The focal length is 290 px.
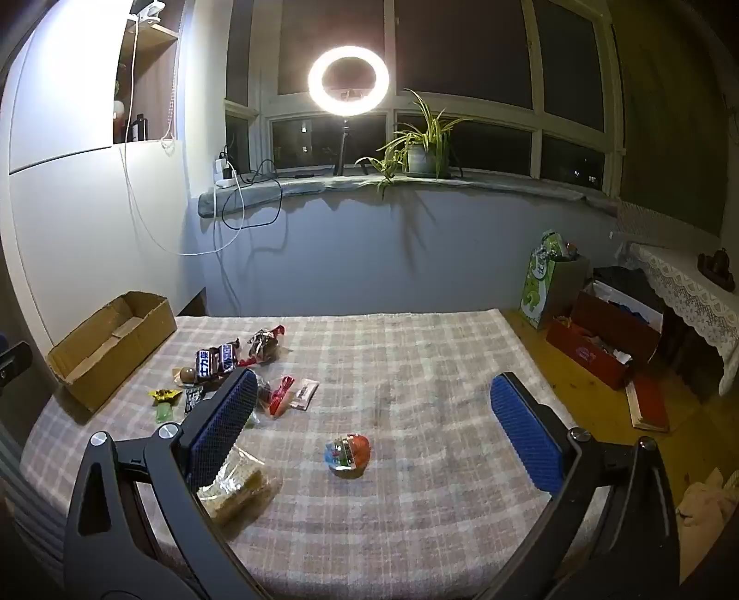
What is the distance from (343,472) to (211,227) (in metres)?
0.843

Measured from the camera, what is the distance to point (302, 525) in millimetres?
177

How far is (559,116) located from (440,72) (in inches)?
31.35

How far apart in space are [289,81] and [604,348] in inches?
71.68

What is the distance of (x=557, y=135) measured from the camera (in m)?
1.292

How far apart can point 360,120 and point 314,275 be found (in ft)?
3.252

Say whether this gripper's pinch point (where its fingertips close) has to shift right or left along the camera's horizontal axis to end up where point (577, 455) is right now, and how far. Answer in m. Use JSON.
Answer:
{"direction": "right", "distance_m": 0.056}

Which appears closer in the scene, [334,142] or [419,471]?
[419,471]

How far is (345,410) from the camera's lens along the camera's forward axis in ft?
1.007

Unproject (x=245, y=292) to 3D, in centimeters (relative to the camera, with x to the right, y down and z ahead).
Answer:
(-43.0, 0.4, 90.8)

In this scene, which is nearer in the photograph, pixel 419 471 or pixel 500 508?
pixel 500 508

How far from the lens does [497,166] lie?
1.442 m

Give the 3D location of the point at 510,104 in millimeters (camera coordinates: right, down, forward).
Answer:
(819, -1100, 1253)

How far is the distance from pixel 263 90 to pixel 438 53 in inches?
38.96

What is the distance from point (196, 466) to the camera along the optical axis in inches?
2.22

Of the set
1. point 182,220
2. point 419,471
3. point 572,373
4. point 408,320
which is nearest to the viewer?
point 419,471

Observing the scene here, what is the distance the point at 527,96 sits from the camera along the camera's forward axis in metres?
1.219

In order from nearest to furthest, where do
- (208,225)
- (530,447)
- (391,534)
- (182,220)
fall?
(530,447)
(391,534)
(182,220)
(208,225)

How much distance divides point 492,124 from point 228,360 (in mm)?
1697

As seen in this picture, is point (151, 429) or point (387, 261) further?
point (387, 261)

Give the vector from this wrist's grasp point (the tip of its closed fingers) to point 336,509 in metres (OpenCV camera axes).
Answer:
(-0.031, 0.154, 0.064)

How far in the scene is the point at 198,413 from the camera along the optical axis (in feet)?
0.232

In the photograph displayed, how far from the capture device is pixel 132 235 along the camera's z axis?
0.515 meters

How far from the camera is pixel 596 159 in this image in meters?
1.337

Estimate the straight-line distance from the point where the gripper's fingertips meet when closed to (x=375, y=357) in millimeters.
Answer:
267

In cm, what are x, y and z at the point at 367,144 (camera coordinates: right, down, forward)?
(-1.6, -79.9, 140.5)

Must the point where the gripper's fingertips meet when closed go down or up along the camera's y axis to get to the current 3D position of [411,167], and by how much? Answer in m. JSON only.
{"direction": "up", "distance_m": 0.391}
